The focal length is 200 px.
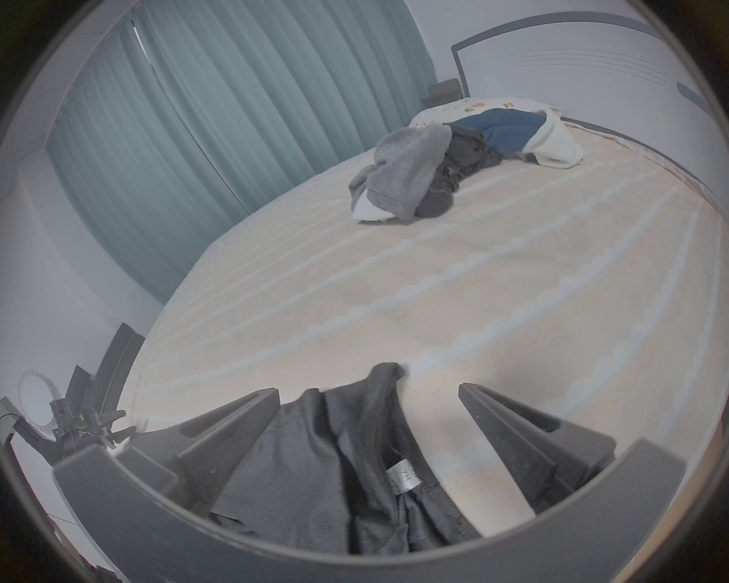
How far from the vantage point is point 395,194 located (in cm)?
25.7

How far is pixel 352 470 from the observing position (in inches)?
4.40

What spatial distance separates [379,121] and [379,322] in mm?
1551

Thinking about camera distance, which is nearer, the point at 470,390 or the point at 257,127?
the point at 470,390

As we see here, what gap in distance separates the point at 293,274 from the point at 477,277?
0.279 m

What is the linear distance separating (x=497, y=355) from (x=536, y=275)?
0.305ft

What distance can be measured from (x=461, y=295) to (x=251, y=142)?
1.600 metres

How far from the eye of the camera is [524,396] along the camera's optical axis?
0.339 feet

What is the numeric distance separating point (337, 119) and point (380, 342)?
1521 millimetres

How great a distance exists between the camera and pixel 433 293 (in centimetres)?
19.3

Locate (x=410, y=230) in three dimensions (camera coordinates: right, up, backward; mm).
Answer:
(67, 88, -276)

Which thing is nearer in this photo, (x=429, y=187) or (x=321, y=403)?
(x=321, y=403)

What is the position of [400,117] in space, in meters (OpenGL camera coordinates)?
(0.267, 1.267, -1.139)

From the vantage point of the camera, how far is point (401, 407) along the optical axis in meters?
0.136

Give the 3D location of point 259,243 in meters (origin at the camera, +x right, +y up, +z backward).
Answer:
(-0.319, 0.146, -0.553)

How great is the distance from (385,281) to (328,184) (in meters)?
0.637

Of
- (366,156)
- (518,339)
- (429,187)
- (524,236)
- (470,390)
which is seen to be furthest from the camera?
(366,156)

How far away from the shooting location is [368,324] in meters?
0.200

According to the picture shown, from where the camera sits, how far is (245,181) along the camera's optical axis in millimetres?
1212

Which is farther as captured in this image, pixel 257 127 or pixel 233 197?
pixel 233 197

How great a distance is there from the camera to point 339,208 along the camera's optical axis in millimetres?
451

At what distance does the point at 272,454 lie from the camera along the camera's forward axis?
0.452 ft

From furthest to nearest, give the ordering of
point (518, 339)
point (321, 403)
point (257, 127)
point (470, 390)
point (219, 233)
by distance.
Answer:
point (219, 233)
point (257, 127)
point (321, 403)
point (518, 339)
point (470, 390)
